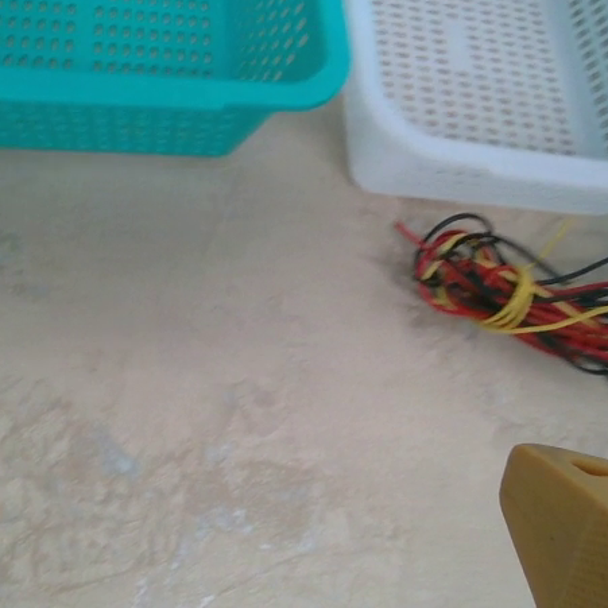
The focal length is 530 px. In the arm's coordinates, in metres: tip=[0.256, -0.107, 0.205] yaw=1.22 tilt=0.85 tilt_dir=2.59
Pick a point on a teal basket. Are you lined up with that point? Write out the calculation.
Teal basket: at (82, 55)
Spot straight below the gripper: (159, 480)
Gap right in the image ≈ -0.065 m
Gap up in the image ≈ 0.253 m
Image right, in the arm's axes = (cos(yaw), sin(yaw)) = (cos(1.22), sin(1.22)) = (0.344, 0.939)
Image up, in the arm's axes = (-sin(yaw), cos(yaw)) = (-0.939, 0.344)
Move = gap right × image right + gap up × image up = -0.065 × (0.344, 0.939) + 0.253 × (-0.939, 0.344) = (-0.260, 0.026) m
Target = tip + move = (0.256, -0.107) + (-0.260, 0.026) = (-0.004, -0.081) m
Distance to move = √((-0.260)² + 0.026²) = 0.261 m
Lined up (within 0.02 m)? 0.261 ≥ 0.02, so no
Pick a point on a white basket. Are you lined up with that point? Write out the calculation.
White basket: at (510, 82)
Spot straight below the gripper: (159, 480)
Gap right in the image ≈ 0.247 m
Gap up in the image ≈ 0.283 m
Image right, in the arm's axes = (cos(yaw), sin(yaw)) = (cos(1.22), sin(1.22)) = (0.344, 0.939)
Image up, in the arm's axes = (-sin(yaw), cos(yaw)) = (-0.939, 0.344)
Move = gap right × image right + gap up × image up = 0.247 × (0.344, 0.939) + 0.283 × (-0.939, 0.344) = (-0.181, 0.329) m
Target = tip + move = (0.256, -0.107) + (-0.181, 0.329) = (0.075, 0.222) m
Distance to move = √((-0.181)² + 0.329²) = 0.376 m
Lined up (within 0.02 m)? 0.376 ≥ 0.02, so no
